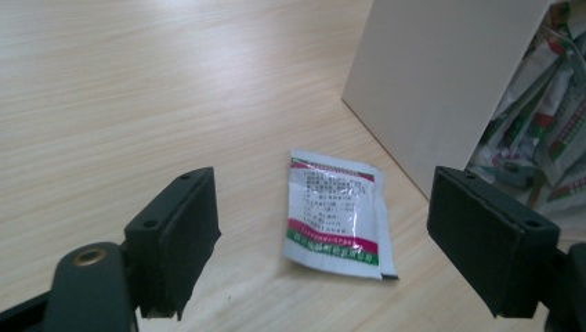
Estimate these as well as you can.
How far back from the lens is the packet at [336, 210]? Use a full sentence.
The camera sees the packet at [336, 210] at a depth of 185 millimetres.
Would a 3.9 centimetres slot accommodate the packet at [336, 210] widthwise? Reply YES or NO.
NO
